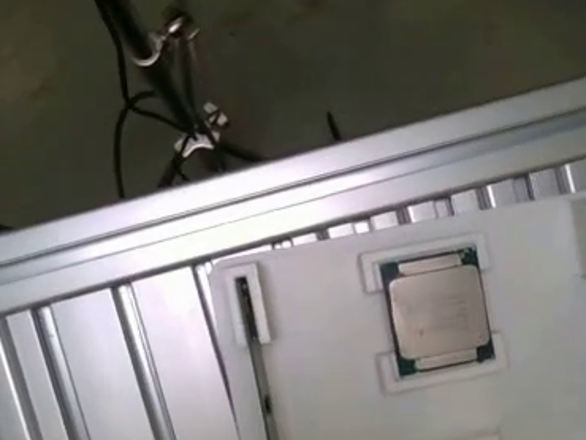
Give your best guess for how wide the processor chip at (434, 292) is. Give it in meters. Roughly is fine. Somewhere near 0.04 m.
